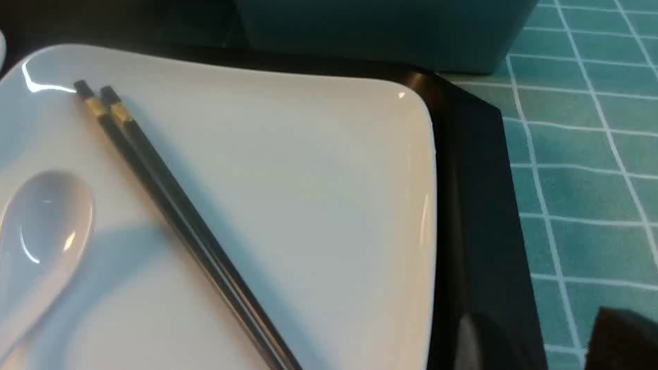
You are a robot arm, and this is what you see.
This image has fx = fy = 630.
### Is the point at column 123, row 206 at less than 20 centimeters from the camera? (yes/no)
no

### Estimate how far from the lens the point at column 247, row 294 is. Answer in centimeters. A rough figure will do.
Around 25 centimeters.

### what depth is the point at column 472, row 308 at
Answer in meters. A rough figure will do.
Looks like 0.23 meters.

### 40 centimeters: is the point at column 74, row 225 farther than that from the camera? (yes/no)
no

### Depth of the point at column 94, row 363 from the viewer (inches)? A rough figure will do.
9 inches or so.

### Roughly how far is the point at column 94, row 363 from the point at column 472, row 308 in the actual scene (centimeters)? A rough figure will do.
About 14 centimeters.

